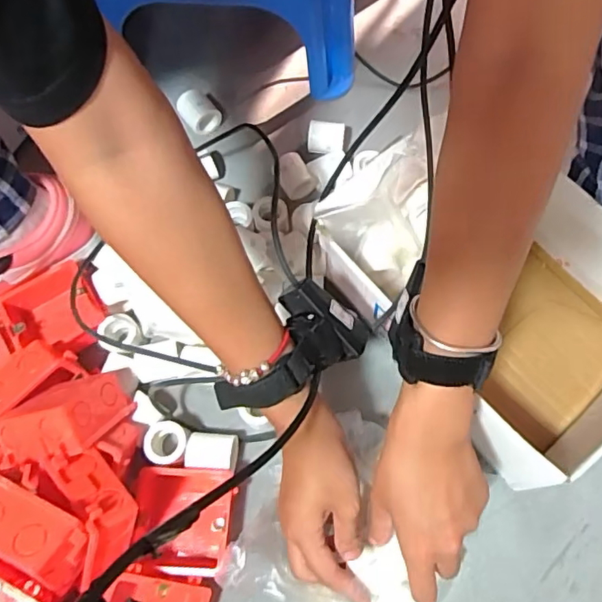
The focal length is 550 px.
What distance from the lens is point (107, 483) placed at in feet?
1.41

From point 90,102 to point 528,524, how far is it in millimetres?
475

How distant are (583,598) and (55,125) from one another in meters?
0.53

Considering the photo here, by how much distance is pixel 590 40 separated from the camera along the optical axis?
24.0 centimetres

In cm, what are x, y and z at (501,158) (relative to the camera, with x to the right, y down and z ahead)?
(10.1, -7.2, 26.5)

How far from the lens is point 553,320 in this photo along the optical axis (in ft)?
1.79

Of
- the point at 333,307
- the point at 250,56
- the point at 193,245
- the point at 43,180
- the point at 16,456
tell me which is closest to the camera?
the point at 193,245

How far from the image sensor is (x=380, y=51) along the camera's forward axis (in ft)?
2.31

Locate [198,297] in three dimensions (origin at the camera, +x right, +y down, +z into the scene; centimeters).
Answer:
(-6.0, -0.3, 33.4)

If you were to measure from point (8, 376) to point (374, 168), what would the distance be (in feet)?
1.20

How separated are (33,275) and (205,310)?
293 millimetres

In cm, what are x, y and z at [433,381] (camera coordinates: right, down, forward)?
(8.2, 4.9, 33.2)

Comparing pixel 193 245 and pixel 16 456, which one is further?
pixel 16 456

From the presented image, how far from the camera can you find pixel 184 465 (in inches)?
19.30

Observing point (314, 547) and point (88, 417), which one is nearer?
point (314, 547)

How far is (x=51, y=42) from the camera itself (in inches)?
9.25

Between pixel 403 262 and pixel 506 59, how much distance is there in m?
0.27

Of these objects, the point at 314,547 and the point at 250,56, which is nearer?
the point at 314,547

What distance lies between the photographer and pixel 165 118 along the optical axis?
301mm

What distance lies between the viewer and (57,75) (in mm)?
245

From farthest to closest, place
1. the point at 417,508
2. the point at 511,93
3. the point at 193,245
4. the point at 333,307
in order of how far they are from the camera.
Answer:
the point at 333,307, the point at 417,508, the point at 193,245, the point at 511,93

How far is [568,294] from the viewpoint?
0.55 meters

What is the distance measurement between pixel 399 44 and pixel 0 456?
2.103 feet
